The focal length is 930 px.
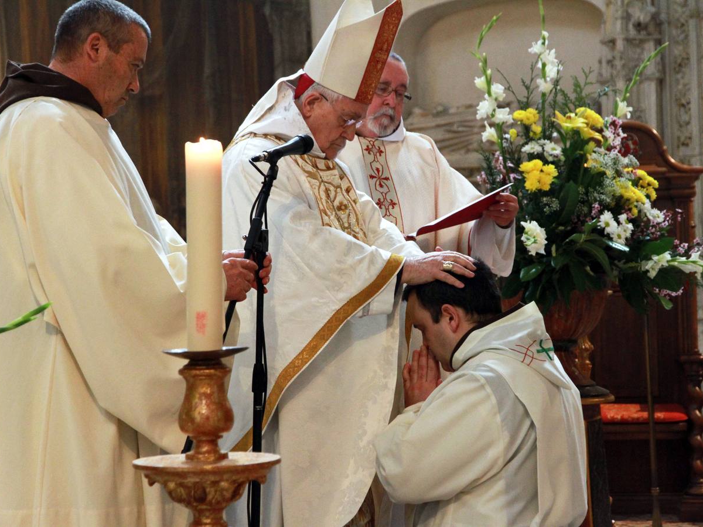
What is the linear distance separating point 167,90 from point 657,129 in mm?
3791

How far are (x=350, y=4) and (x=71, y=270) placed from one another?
5.06ft

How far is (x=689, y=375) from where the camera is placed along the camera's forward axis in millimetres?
5916

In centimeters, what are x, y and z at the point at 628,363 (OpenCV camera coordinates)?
(188, 68, 631)

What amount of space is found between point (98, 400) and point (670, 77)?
618cm

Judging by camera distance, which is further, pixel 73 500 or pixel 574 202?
pixel 574 202

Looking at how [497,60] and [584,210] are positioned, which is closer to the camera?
[584,210]

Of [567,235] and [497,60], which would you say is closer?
[567,235]

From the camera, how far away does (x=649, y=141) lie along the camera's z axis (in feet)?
20.0

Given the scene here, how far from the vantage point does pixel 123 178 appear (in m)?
2.45

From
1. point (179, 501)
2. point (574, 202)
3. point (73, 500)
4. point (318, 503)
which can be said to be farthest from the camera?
point (574, 202)

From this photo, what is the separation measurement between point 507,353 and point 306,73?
126 cm

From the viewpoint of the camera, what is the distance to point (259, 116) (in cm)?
328

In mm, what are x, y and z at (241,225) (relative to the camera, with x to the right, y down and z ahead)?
(-362, -126, 3064)

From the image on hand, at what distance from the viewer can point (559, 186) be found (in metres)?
3.99

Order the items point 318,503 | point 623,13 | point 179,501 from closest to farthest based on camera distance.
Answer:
point 179,501, point 318,503, point 623,13

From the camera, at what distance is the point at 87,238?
2199mm

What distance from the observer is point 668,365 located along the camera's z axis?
6193mm

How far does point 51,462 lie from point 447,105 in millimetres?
6401

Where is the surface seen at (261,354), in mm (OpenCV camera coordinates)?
(-238, 241, 2459)

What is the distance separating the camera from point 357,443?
9.63ft

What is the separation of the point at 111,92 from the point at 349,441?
129 centimetres

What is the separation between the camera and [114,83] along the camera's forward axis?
8.20 ft
